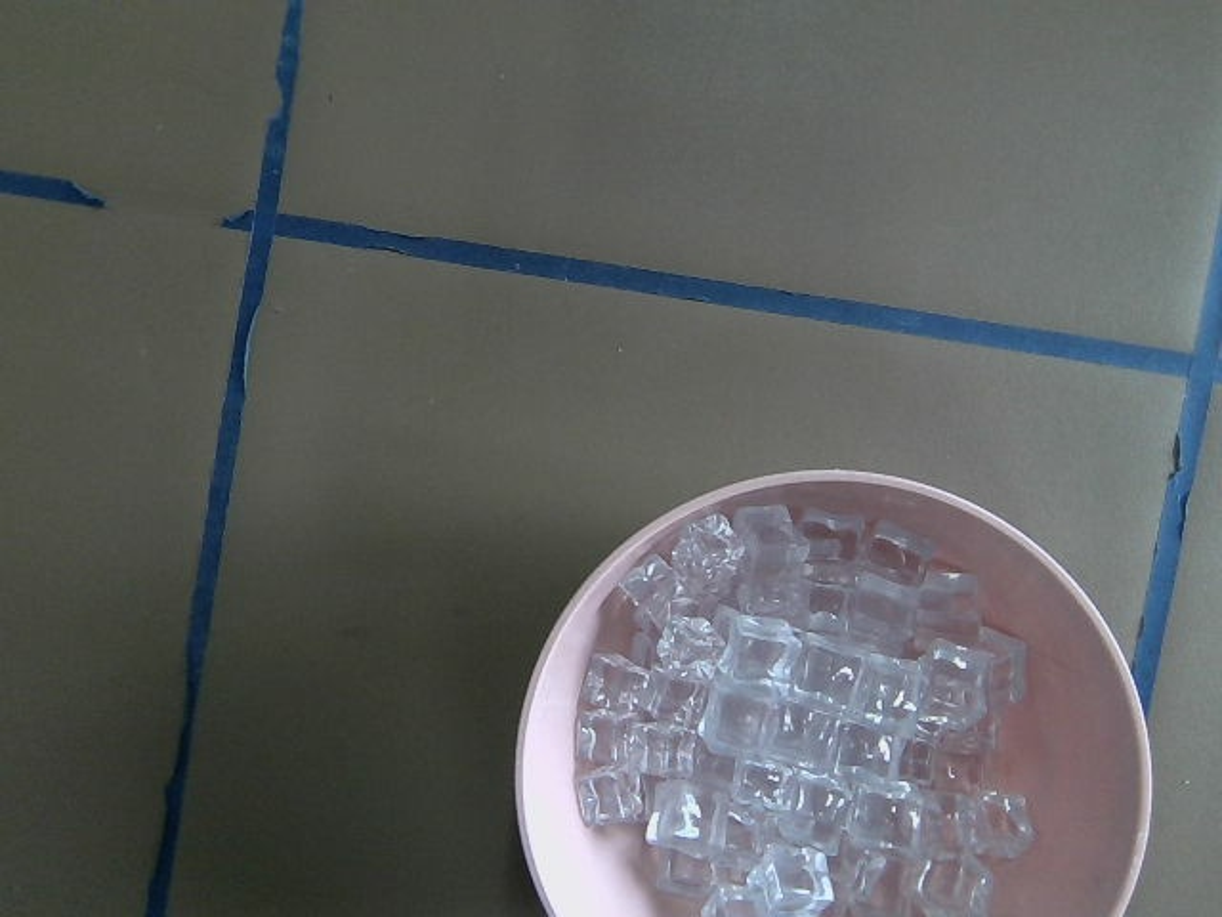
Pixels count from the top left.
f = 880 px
To bring the ice seen at (608,791) to the pink bowl seen at (1075,746), should the robot move it toward the left or the right side of the image?
1: left 2: right
2: right
Is the ice seen at (608,791) slimmer than 5cm?
1: Yes 2: No
1: Yes
